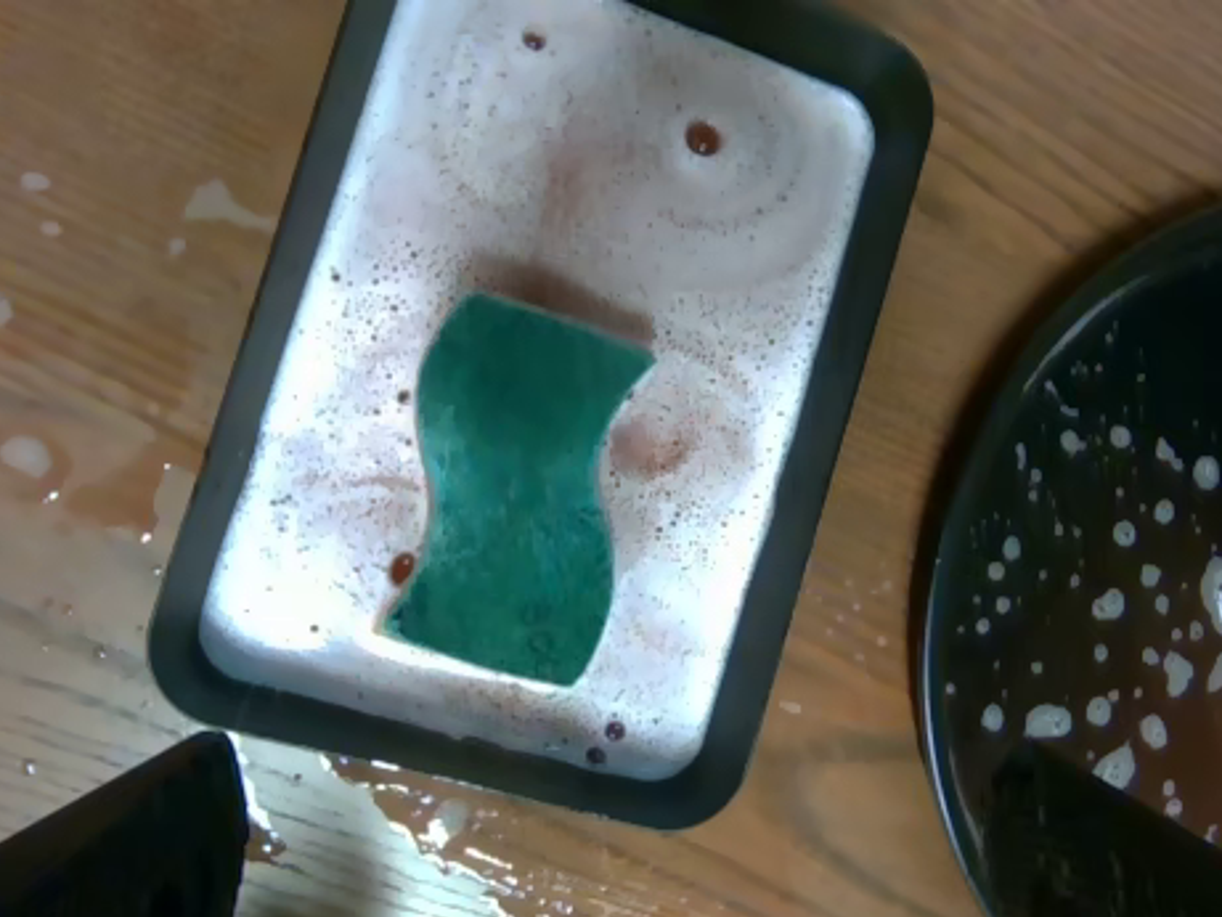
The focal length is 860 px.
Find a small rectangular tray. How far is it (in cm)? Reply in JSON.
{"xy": [277, 666], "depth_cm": 27.8}
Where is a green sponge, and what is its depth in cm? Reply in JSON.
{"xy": [531, 380], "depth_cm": 27.6}
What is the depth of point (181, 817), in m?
0.082
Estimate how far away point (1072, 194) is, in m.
0.340
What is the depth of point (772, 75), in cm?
30.4
